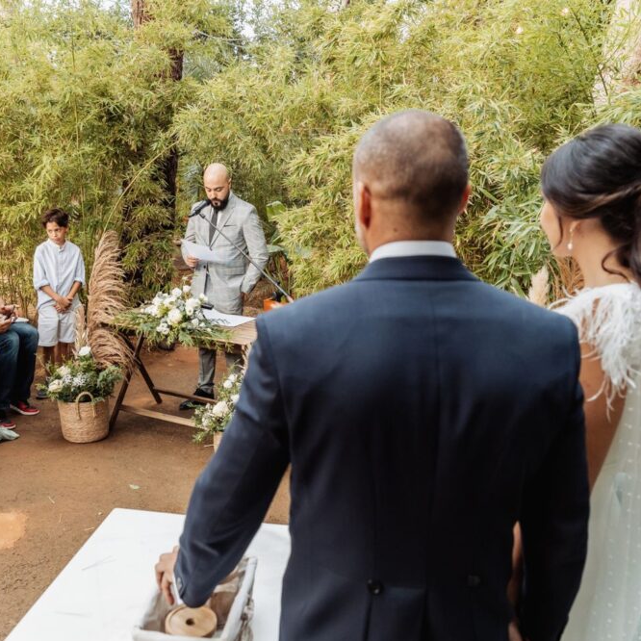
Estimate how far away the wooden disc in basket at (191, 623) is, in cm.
125.8
